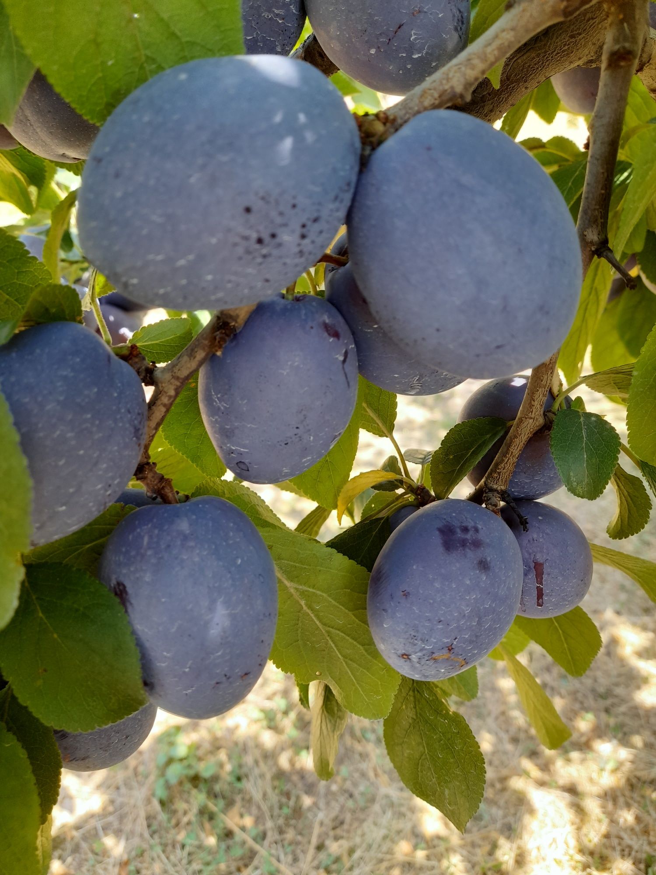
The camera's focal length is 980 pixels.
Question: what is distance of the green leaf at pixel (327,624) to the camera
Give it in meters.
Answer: 0.228 m

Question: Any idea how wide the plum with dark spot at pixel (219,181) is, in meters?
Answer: 0.037 m

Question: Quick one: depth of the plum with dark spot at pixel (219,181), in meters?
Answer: 0.144 m

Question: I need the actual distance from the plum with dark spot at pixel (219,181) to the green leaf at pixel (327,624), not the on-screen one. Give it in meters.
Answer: 0.117 m

